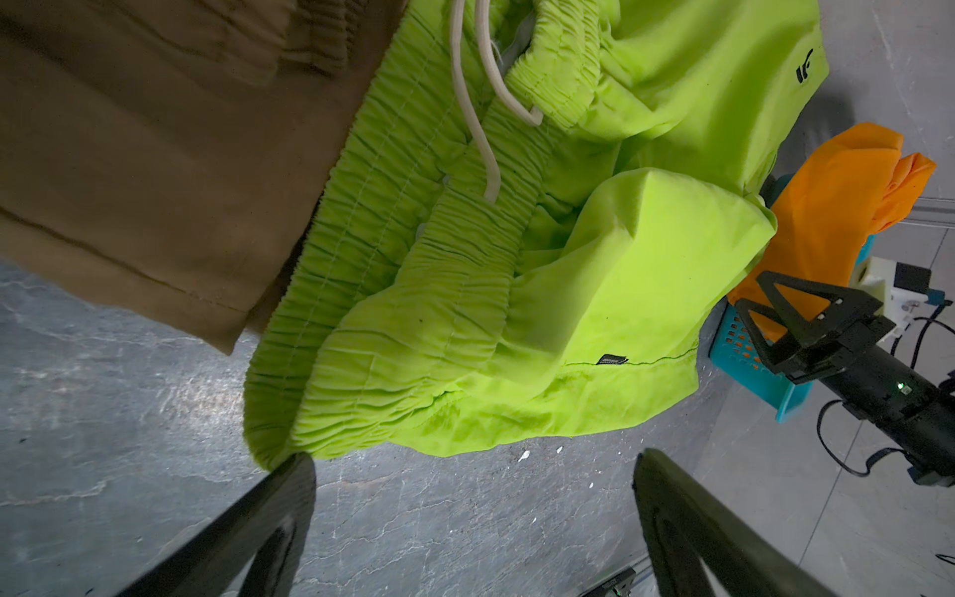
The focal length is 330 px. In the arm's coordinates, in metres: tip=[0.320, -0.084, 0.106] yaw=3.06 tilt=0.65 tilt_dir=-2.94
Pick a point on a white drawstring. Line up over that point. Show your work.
White drawstring: at (532, 117)
Where the gripper would land: (414, 409)
Gap right in the picture ≈ 0.077 m
Gap up in the picture ≈ 0.101 m
Picture right, in the arm's axes = (cos(yaw), sin(yaw)) = (cos(3.06), sin(3.06)) = (-0.997, 0.082)
Picture up, in the arm's axes = (-sin(yaw), cos(yaw)) = (-0.082, -0.997)
Move = gap right · picture right + gap up · picture up = 0.077 · (-0.997, 0.082) + 0.101 · (-0.082, -0.997) = (-0.085, -0.094) m
Target = tip + move = (0.320, -0.084) + (-0.085, -0.094) = (0.235, -0.178) m
Distance to move = √((-0.085)² + (-0.094)²) = 0.127 m
Lined up to begin with (within 0.02 m)? 0.127 ≥ 0.02, so no
